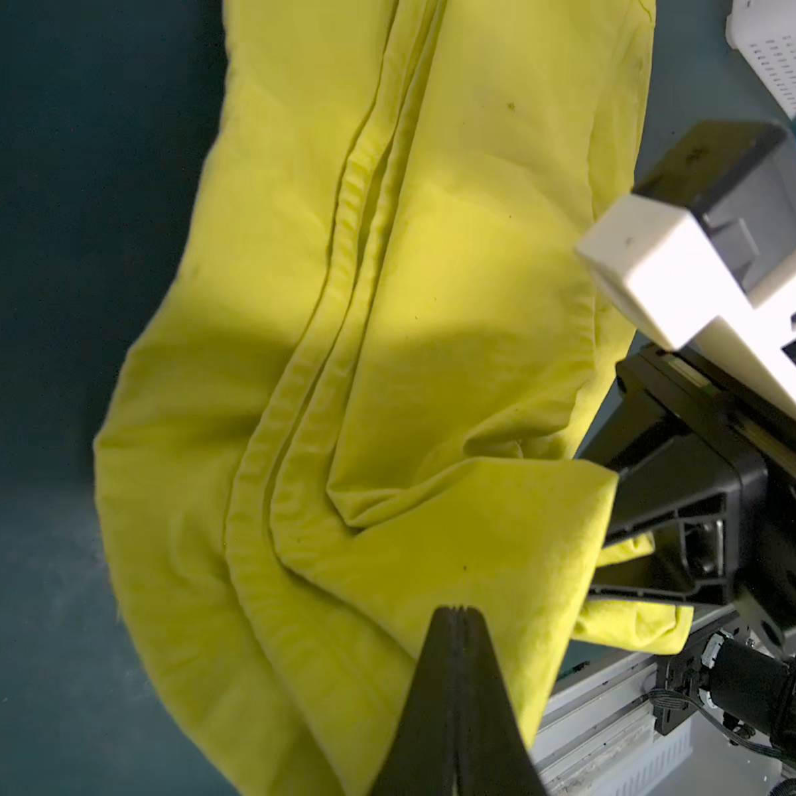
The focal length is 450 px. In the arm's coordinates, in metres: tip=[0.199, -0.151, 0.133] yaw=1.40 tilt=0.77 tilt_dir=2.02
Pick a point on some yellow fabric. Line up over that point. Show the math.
Yellow fabric: pixel (367, 371)
Where the gripper would land: (297, 514)
Error right in the image ≈ 0.030 m
Error up in the image ≈ 0.052 m
Image right, in the arm's axes = (cos(yaw), sin(yaw)) = (cos(1.40), sin(1.40)) = (0.170, 0.985)
Image up, in the arm's axes = (-sin(yaw), cos(yaw)) = (-0.985, 0.170)
Move = error right × image right + error up × image up = 0.030 × (0.170, 0.985) + 0.052 × (-0.985, 0.170) = (-0.046, 0.038) m
New position = tip + move = (0.199, -0.151) + (-0.046, 0.038) = (0.153, -0.113) m
Length of the move = √((-0.046)² + 0.038²) = 0.060 m
Lined up to begin with (within 0.02 m)? 0.060 ≥ 0.02, so no
